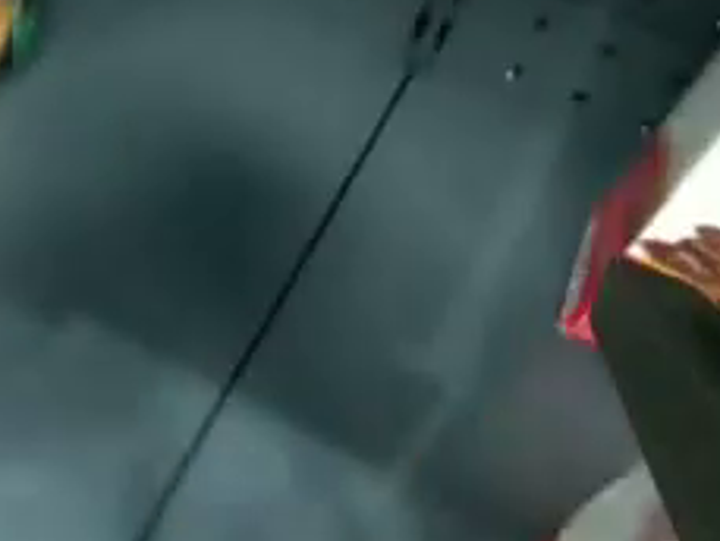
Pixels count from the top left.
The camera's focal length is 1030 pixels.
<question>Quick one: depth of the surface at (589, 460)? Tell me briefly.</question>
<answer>0.353 meters or so.</answer>
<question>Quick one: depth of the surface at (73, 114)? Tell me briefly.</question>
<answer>0.385 meters or so.</answer>
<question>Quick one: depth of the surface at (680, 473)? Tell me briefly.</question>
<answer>0.113 meters or so.</answer>
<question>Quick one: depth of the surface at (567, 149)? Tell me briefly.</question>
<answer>0.428 meters or so.</answer>
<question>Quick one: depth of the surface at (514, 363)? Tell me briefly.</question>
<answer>0.368 meters or so.</answer>
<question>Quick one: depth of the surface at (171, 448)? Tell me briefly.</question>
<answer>0.319 meters or so.</answer>
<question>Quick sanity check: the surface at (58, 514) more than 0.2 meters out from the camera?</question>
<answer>yes</answer>
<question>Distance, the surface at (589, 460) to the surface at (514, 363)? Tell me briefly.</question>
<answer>Close to 0.040 meters.</answer>
